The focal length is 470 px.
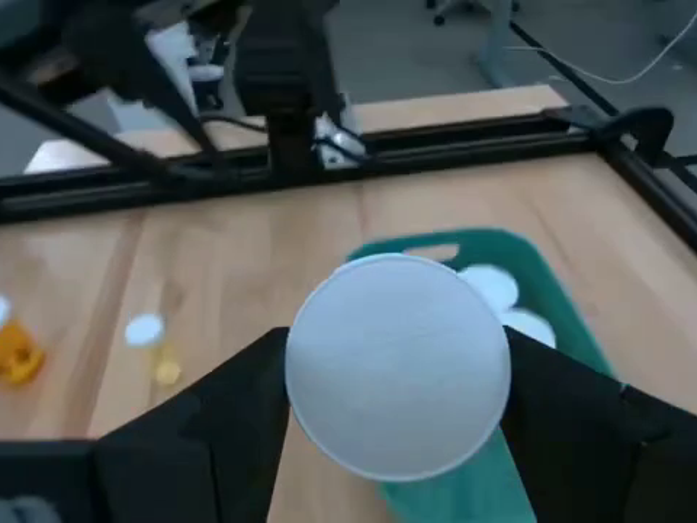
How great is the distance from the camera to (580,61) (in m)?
2.67

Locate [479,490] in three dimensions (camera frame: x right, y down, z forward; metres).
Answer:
(0.083, 0.145, 0.297)

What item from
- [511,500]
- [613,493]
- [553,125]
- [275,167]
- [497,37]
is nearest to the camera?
[613,493]

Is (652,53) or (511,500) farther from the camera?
(652,53)

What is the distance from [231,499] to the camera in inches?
2.62

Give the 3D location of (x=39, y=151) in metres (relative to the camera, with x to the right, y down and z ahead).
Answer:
(-0.423, -0.150, 0.632)

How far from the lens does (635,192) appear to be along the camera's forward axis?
1.664 ft

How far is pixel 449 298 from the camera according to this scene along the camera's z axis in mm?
93

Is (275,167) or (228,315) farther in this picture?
(275,167)

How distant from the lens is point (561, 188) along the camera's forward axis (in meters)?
0.52

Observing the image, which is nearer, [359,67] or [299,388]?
[299,388]

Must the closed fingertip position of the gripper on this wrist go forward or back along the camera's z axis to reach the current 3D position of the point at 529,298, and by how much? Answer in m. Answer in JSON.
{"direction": "forward", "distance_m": 0.234}

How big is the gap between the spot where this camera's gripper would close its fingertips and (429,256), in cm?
27.9

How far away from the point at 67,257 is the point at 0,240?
98mm

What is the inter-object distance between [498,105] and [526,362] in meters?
0.63

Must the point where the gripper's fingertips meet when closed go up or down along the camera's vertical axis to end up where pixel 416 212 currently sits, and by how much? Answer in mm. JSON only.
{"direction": "up", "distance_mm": 71}

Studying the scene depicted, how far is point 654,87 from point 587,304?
2.64m

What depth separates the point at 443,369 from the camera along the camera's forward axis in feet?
0.29

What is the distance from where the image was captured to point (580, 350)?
292 millimetres

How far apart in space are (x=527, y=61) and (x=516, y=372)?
3.04 m

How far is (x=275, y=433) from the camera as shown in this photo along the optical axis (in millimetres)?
88

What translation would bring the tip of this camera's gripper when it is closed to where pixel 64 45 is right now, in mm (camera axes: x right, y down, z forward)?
(-127, -108, 82)

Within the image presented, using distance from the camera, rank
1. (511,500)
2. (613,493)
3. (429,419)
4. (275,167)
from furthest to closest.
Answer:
(275,167)
(511,500)
(429,419)
(613,493)

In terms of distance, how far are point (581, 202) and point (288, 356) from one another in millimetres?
489

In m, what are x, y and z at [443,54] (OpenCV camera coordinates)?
(0.577, -1.261, 2.862)

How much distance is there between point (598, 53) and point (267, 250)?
300.8cm

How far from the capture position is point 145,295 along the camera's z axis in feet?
1.43
